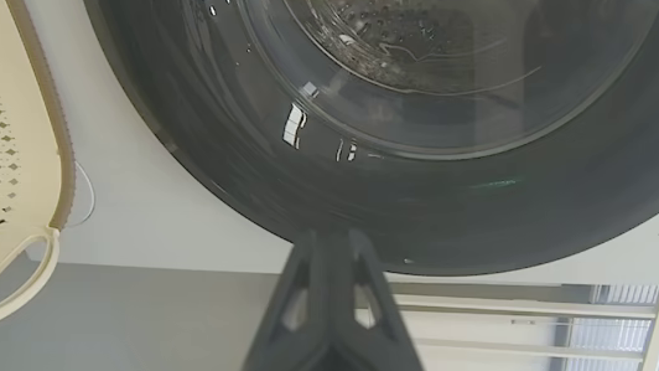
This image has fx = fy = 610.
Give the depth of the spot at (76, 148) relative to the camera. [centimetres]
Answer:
~53.7 cm.
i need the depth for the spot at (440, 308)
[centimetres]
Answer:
~176.0 cm.
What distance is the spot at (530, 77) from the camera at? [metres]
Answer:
~0.424 m.
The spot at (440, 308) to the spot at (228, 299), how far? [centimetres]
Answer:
~71.5 cm.
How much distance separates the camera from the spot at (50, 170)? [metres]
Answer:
~0.517 m.
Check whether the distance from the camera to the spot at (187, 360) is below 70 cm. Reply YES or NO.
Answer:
NO.
